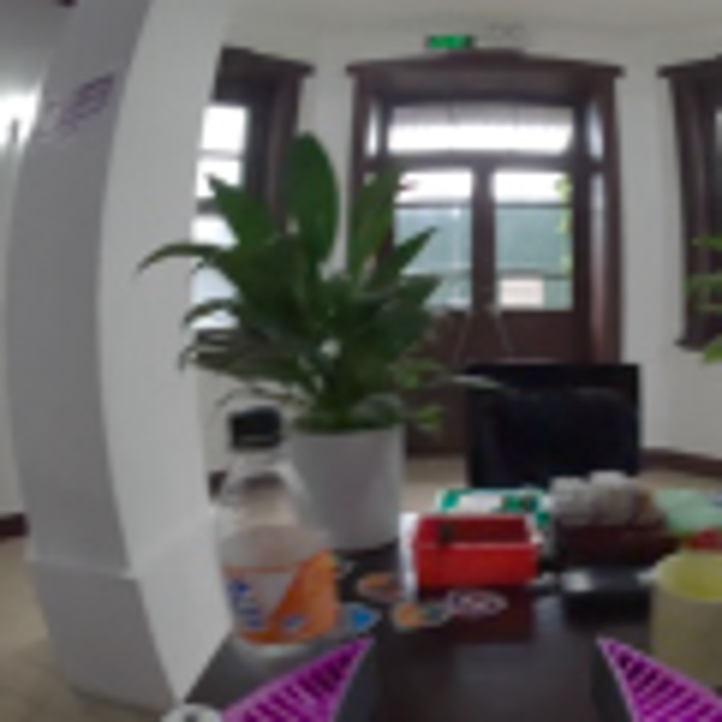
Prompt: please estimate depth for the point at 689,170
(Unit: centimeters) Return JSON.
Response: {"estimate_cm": 312.8}

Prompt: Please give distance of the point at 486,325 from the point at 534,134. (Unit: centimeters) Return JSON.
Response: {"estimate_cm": 160.8}

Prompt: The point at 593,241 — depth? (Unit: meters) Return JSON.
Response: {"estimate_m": 3.545}

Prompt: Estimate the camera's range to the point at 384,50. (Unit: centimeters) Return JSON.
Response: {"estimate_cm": 350.3}

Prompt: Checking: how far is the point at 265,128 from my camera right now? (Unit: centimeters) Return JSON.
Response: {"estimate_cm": 365.9}

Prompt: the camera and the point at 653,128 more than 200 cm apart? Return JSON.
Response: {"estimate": true}

